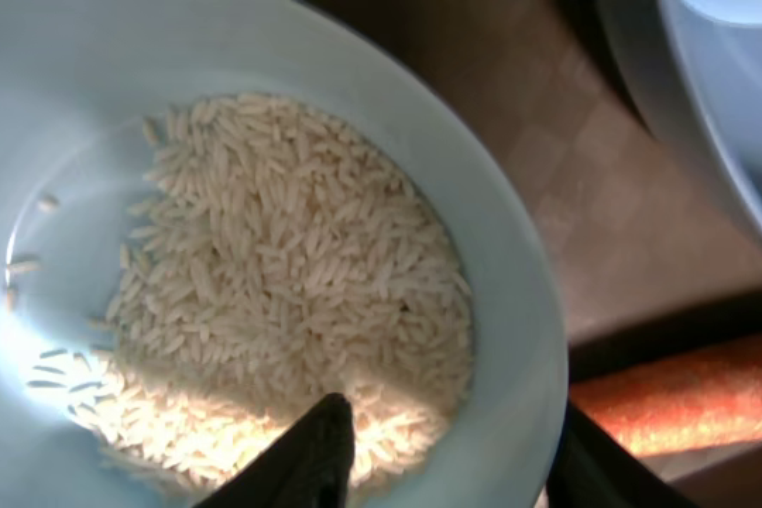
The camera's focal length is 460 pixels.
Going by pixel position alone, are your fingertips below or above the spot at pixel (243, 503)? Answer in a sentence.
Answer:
In the picture, the fingertips are above the spot at pixel (243, 503).
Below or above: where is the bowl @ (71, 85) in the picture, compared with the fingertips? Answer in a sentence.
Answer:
In the picture, the bowl @ (71, 85) is above the fingertips.
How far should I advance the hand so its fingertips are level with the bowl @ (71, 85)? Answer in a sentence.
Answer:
Along where the gripper points, the separation between its tips and the bowl @ (71, 85) is 2 cm.
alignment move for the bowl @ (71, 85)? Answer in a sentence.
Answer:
To center the bowl @ (71, 85) on the tool axis, the gripper moves 7 cm to the left and 6 cm up.
